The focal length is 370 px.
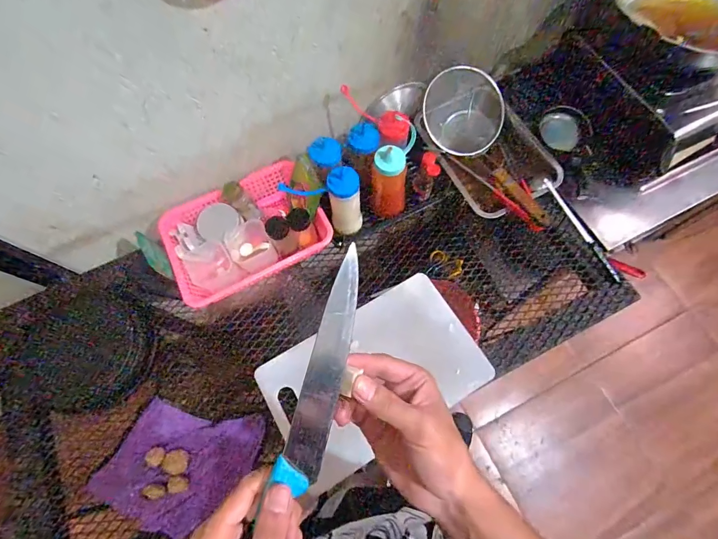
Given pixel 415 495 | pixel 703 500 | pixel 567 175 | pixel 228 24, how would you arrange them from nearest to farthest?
pixel 415 495 → pixel 228 24 → pixel 567 175 → pixel 703 500

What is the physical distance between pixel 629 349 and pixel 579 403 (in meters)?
0.296

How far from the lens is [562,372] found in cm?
142.4

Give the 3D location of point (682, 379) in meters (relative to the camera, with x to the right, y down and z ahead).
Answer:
(1.295, 0.441, 1.466)

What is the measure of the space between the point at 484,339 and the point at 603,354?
101.8cm

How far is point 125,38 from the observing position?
515 mm

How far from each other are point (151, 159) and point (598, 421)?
5.656 feet

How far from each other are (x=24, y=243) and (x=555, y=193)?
110.3 cm

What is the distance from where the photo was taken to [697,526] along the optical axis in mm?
1231

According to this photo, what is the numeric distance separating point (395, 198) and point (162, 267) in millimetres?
495

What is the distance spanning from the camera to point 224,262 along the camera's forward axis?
78.3 cm

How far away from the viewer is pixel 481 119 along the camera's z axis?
0.850 m

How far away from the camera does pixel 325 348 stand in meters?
0.268

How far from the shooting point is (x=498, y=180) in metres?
0.778

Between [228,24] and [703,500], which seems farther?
[703,500]

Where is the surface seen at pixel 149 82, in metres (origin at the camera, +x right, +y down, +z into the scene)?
(-0.340, -0.304, 0.594)

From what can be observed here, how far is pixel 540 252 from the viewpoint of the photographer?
784 millimetres

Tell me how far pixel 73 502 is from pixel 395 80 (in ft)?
3.372

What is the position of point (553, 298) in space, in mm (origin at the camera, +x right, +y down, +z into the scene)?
(399, 60, 751)

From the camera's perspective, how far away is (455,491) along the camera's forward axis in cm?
27.5

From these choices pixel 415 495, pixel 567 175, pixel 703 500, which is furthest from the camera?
pixel 703 500

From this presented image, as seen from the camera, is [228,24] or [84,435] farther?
[84,435]

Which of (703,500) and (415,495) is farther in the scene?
(703,500)
